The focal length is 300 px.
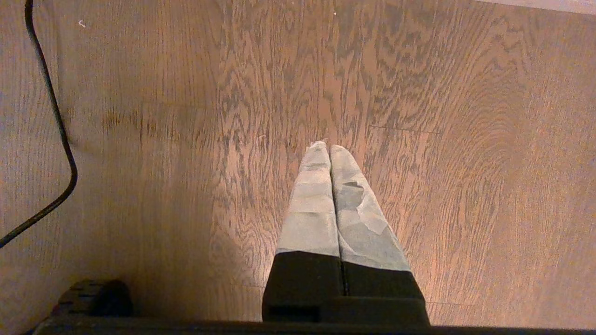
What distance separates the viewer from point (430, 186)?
20.58 inches

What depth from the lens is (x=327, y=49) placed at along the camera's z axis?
47.8 cm

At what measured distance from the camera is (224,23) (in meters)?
0.470

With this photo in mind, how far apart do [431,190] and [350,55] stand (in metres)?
0.271

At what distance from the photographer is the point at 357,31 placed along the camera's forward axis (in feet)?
1.553

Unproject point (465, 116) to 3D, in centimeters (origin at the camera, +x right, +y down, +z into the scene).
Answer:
(28.1, -8.7, 50.1)

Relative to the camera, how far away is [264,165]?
511mm

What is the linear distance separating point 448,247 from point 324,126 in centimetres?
32.0

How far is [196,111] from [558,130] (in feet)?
2.027

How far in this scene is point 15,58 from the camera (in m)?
0.475

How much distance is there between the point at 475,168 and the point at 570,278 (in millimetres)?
305

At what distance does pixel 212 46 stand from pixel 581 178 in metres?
0.681

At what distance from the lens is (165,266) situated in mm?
540

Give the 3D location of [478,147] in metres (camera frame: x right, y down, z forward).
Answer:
(0.310, -0.035, 0.512)

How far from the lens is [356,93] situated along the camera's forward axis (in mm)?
491

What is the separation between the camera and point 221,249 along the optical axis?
53.6cm

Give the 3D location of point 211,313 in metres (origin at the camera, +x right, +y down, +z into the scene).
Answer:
(-0.163, 0.272, 0.556)

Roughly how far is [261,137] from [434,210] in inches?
13.01
